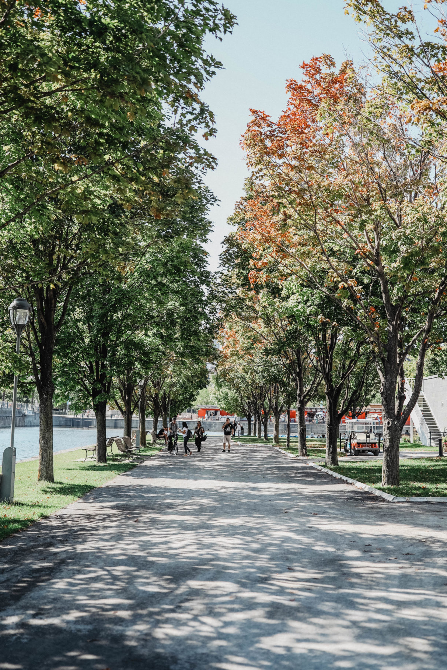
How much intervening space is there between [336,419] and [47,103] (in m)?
17.6

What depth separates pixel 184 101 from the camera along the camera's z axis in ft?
29.2

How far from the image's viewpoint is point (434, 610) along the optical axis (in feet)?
19.4

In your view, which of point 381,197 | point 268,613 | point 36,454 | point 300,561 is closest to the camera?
point 268,613

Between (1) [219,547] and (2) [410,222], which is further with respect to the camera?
(2) [410,222]

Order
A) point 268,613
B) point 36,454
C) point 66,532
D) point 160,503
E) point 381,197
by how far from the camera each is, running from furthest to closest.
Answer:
point 36,454, point 381,197, point 160,503, point 66,532, point 268,613

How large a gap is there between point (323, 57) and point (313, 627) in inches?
553

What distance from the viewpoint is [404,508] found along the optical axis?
12619 mm

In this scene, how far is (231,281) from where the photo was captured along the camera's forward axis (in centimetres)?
2670

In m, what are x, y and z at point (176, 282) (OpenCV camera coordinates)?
(-1.54, -1.73, 19.84)

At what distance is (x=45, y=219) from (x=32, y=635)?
7584 mm

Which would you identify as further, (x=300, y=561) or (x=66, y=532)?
(x=66, y=532)

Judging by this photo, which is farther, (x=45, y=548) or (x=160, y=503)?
(x=160, y=503)

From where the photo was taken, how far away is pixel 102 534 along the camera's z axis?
374 inches

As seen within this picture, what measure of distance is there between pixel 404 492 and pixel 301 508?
3805 millimetres

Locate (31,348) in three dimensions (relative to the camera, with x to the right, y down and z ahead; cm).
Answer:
(-516, 36, 1621)

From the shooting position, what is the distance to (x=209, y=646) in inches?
197

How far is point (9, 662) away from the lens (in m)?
4.58

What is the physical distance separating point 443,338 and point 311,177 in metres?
7.58

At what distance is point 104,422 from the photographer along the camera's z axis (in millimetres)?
25996

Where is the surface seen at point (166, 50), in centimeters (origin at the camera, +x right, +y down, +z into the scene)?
(-77, -389, 816)

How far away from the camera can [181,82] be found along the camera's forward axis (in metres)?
8.54

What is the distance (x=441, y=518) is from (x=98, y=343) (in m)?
13.8
